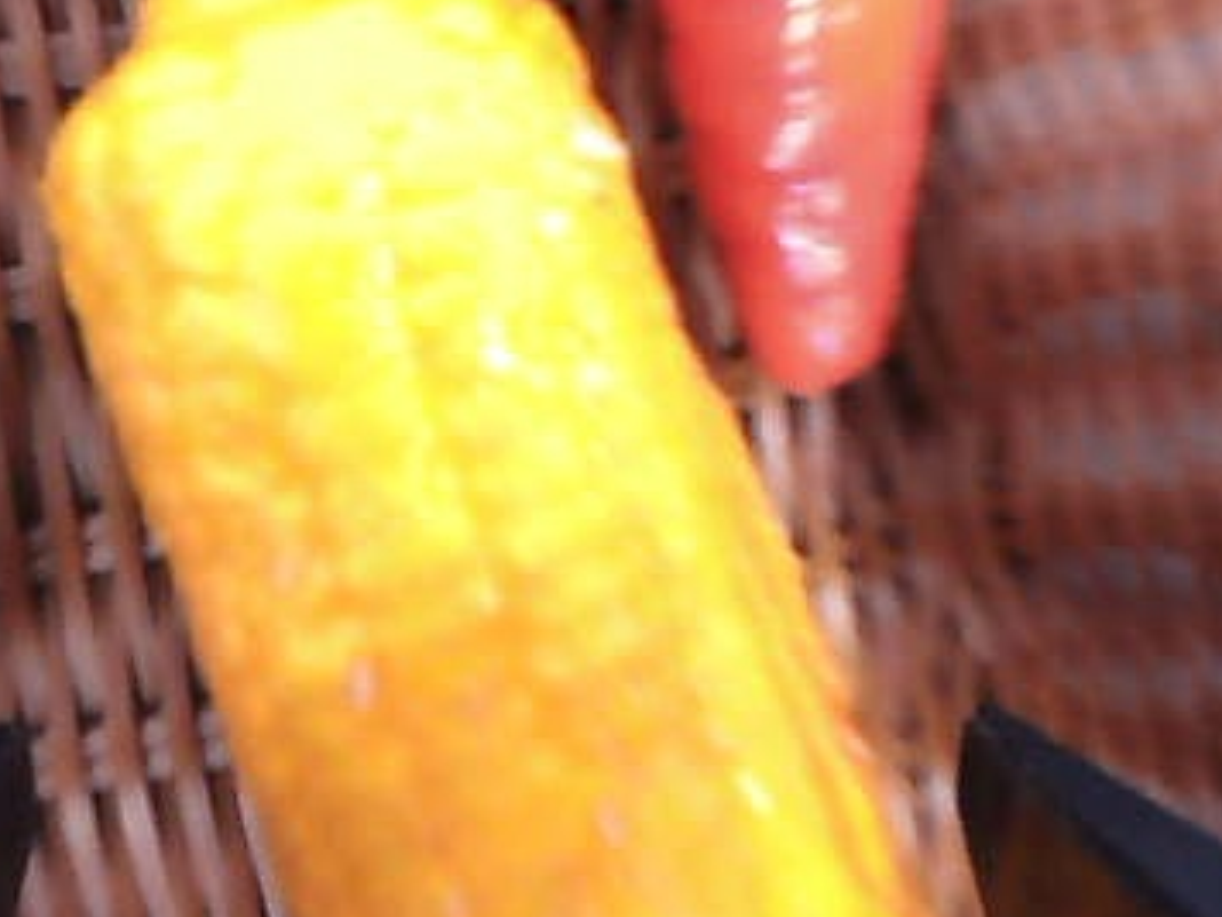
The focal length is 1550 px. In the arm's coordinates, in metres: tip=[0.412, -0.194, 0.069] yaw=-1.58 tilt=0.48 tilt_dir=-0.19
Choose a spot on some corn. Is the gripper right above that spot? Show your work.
Corn: at (557, 767)
Going straight down, the gripper lands at: (515, 758)
Gap right in the picture: about 0.001 m
Gap up in the picture: about 0.001 m
Picture right, in the arm's axes = (cos(yaw), sin(yaw)) = (cos(-1.58), sin(-1.58)) = (-0.009, -1.000)
Picture up, in the arm's axes = (-sin(yaw), cos(yaw)) = (1.000, -0.009)
Move = gap right * picture right + gap up * picture up = 0.001 * (-0.009, -1.000) + 0.001 * (1.000, -0.009) = (0.001, -0.001) m
Goal = tip + move = (0.412, -0.194) + (0.001, -0.001) = (0.413, -0.195) m
Distance to move = sqrt(0.001^2 + (-0.001)^2) = 0.001 m
Lined up (within 0.02 m)? 0.001 < 0.02, so yes
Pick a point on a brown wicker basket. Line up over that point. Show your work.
Brown wicker basket: at (1199, 475)
Going straight down, the gripper lands at: (515, 758)
Gap right in the picture: about 0.061 m
Gap up in the picture: about 0.023 m
Picture right, in the arm's axes = (cos(yaw), sin(yaw)) = (cos(-1.58), sin(-1.58)) = (-0.009, -1.000)
Picture up, in the arm's axes = (-sin(yaw), cos(yaw)) = (1.000, -0.009)
Move = gap right * picture right + gap up * picture up = 0.061 * (-0.009, -1.000) + 0.023 * (1.000, -0.009) = (0.022, -0.061) m
Goal = tip + move = (0.412, -0.194) + (0.022, -0.061) = (0.434, -0.255) m
Distance to move = sqrt(0.022^2 + (-0.061)^2) = 0.065 m
Lined up before moving (within 0.02 m)? 0.065 >= 0.02, so no
